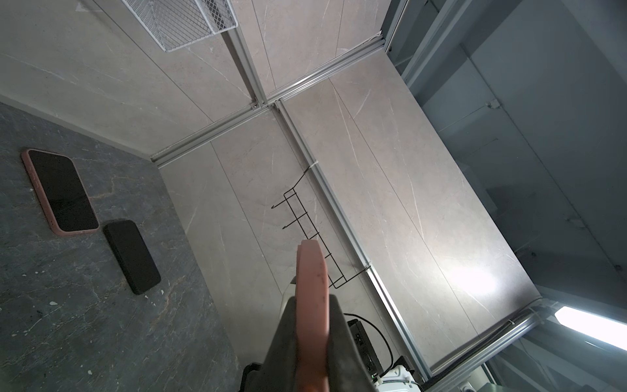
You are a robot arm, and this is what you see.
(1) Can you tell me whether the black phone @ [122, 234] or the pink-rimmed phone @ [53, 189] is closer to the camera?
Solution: The pink-rimmed phone.
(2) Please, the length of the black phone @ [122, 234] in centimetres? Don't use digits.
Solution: Fifteen centimetres.
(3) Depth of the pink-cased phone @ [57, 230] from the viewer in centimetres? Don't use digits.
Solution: Thirty-five centimetres.
